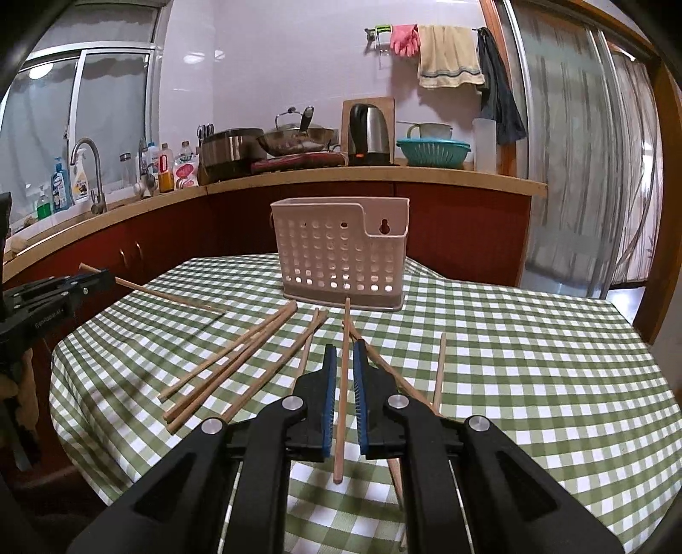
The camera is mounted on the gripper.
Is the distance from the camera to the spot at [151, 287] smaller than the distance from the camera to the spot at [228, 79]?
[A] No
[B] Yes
B

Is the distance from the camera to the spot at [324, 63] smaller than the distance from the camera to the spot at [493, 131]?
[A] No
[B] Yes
A

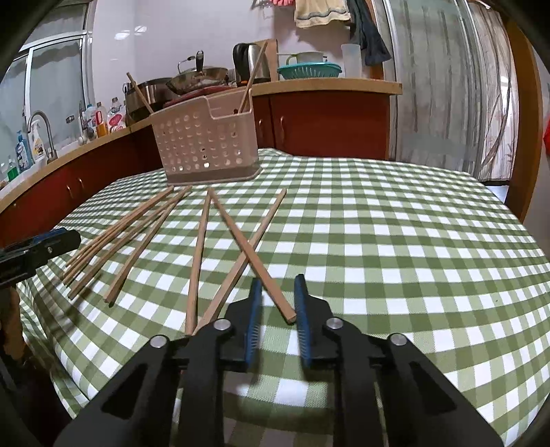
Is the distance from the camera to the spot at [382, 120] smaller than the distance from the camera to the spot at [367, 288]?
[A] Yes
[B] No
B

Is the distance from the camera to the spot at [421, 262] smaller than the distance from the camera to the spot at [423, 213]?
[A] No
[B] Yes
B

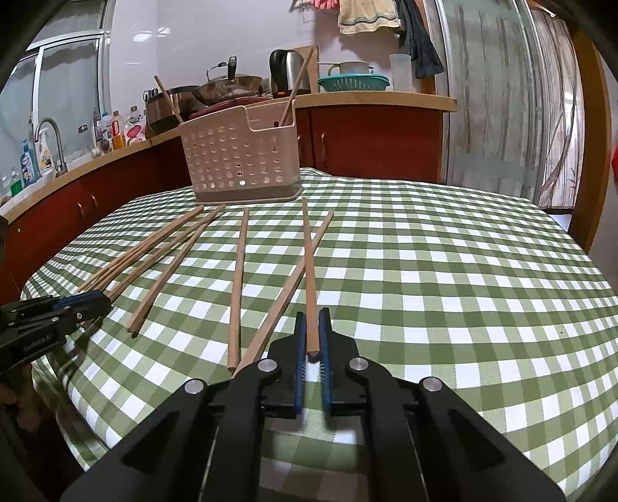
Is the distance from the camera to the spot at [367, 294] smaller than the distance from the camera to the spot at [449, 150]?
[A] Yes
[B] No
A

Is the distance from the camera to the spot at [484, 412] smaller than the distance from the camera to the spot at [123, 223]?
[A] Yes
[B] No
A

